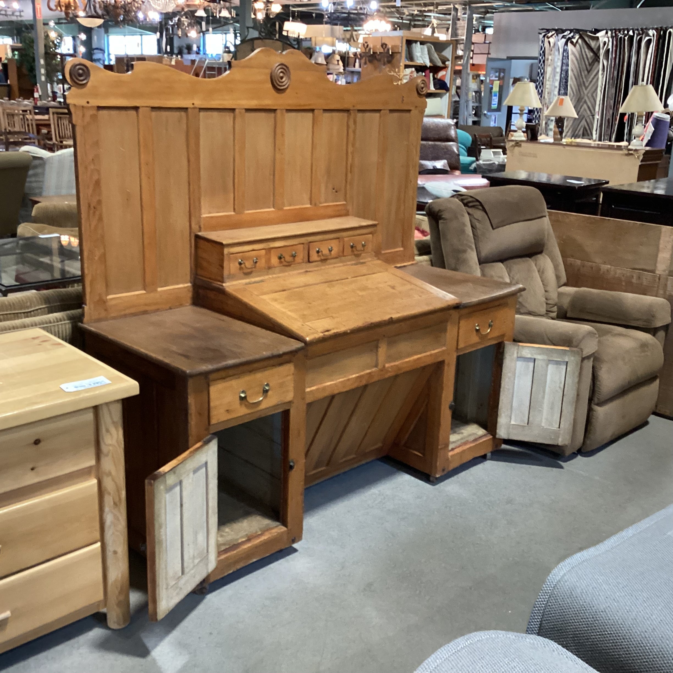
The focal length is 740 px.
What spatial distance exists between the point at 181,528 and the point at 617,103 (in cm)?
784

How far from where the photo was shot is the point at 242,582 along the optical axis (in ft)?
7.80

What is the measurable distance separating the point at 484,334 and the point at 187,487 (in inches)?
58.1

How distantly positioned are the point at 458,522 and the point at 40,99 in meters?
14.0

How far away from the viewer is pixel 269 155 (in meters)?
2.68

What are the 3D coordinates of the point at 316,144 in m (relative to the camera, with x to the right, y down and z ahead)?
(-0.07, -0.72, 2.80)

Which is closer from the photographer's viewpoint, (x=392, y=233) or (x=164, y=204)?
(x=164, y=204)

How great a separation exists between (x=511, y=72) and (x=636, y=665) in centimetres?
1585

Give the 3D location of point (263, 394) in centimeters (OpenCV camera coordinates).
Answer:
(-22, 18, 223)

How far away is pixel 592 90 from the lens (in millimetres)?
8281

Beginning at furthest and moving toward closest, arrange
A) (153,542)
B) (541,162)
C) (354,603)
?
(541,162)
(354,603)
(153,542)

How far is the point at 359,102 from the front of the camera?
288 centimetres

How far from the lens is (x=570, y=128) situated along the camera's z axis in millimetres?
8750

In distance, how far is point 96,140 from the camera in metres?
2.21

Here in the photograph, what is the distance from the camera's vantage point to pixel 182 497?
200 centimetres

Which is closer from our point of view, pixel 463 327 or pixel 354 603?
pixel 354 603

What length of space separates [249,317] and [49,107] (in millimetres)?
9504

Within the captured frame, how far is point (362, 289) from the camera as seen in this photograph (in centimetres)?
267

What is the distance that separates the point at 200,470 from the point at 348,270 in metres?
1.03

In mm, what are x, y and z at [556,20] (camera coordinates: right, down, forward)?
(3001, -4310, 10156)

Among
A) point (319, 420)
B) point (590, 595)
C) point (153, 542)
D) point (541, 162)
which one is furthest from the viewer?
point (541, 162)

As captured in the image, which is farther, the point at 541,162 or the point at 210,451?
the point at 541,162

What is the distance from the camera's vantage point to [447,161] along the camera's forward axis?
7.98 meters
